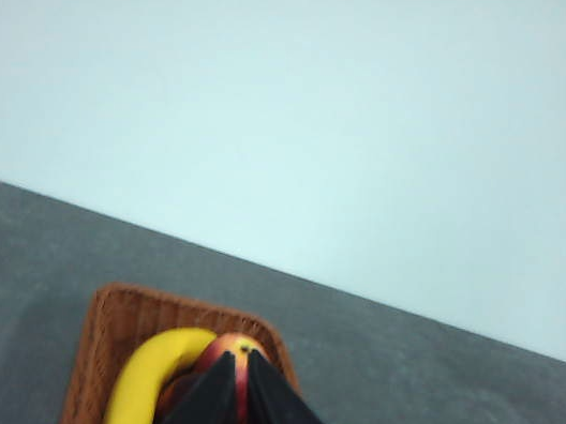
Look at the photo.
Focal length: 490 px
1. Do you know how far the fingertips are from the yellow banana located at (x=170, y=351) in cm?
32.6
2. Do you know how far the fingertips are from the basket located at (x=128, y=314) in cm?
38.1
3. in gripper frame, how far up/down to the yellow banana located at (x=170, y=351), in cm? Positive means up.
-16.9
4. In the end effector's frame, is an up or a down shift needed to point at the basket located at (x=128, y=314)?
down
